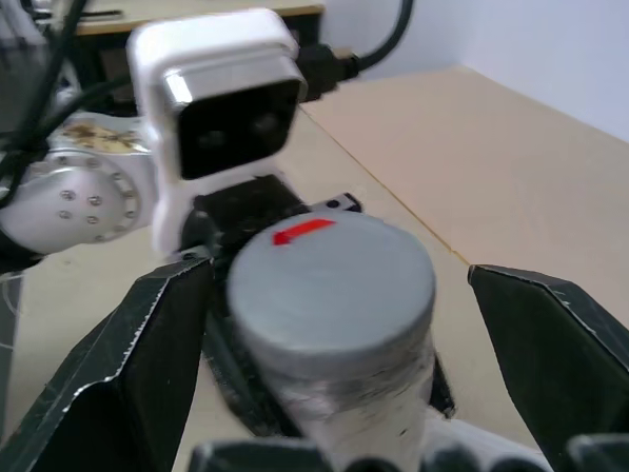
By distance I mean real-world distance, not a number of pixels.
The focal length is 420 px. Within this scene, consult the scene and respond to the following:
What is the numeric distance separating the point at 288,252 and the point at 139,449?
0.175 ft

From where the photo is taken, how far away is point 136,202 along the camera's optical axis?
219 mm

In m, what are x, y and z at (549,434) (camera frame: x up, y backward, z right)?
(-0.036, -0.074, 0.042)

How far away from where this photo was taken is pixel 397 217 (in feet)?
1.511

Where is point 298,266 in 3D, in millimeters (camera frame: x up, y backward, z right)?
(-7, -98, -4)

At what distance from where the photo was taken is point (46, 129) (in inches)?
6.94

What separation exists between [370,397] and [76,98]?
17.3 cm

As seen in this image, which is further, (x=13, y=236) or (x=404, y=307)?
(x=13, y=236)

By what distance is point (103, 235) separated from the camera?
0.226 metres

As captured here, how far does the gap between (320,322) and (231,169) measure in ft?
0.269

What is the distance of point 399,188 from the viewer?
1.666 ft

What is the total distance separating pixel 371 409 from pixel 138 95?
10.6 centimetres

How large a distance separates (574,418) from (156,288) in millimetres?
74

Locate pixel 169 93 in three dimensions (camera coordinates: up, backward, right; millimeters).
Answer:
(39, -111, -39)

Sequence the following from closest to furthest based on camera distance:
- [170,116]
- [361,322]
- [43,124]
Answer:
[361,322] < [170,116] < [43,124]

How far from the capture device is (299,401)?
0.301ft

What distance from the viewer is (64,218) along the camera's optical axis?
0.684 ft

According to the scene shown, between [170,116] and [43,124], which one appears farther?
[43,124]

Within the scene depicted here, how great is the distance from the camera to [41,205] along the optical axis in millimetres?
201

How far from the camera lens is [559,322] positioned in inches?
2.79

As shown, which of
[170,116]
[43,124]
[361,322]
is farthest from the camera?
[43,124]

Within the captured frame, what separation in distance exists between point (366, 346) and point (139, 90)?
0.094 metres

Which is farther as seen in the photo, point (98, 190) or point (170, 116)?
point (98, 190)
